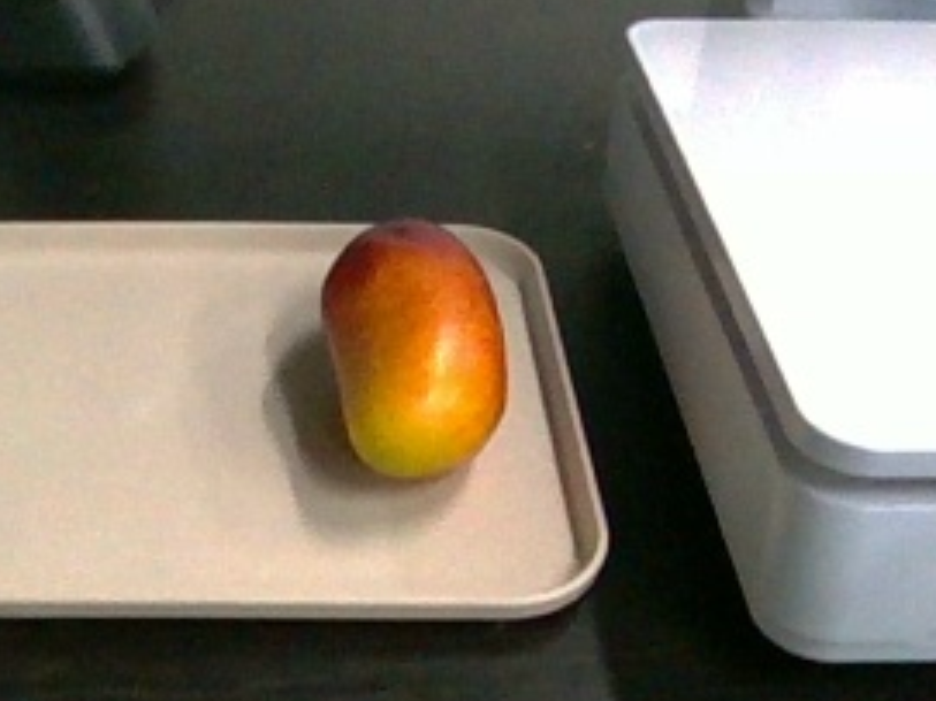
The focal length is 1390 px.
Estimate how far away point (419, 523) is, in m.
0.445
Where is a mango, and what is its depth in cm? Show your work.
Pixel: (405, 298)
Opposite edges: (331, 365), (504, 328)
Size in pixels = √((504 − 331)² + (365 − 328)²) = 177 px
Actual size ≈ 5.8 cm
Distance from the camera = focal length × actual size ÷ size in pixels = 1390 × 5.8 ÷ 177 = 45.5 cm
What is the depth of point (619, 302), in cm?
55.1
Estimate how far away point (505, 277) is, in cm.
55.9
